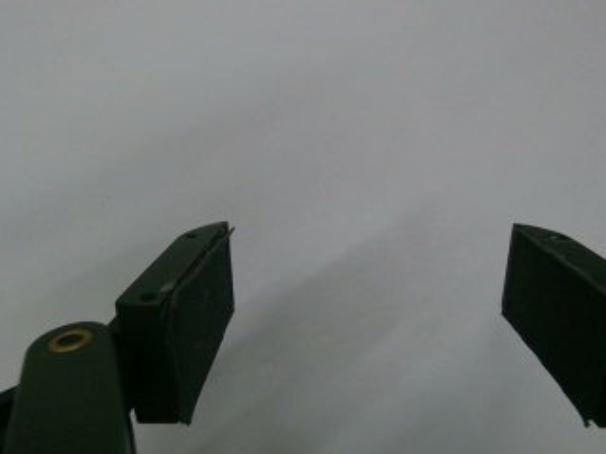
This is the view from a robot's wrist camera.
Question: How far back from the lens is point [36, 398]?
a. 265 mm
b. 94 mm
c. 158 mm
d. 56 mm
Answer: d

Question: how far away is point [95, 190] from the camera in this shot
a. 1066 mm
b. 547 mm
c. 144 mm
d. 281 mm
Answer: c

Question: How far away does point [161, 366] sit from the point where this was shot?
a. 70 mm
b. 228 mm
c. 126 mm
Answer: a

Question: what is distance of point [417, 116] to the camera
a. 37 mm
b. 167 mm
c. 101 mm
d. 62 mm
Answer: b

